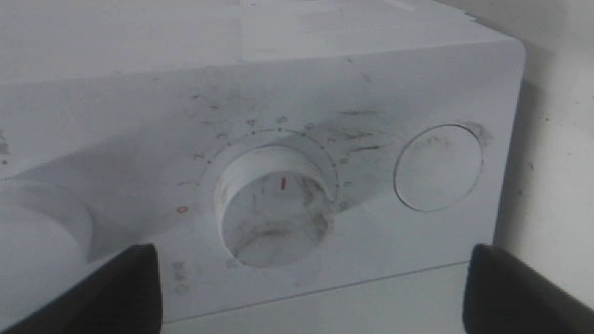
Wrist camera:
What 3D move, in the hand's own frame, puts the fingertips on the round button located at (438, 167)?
right 1.9 inches / up 0.0 inches / forward 2.7 inches
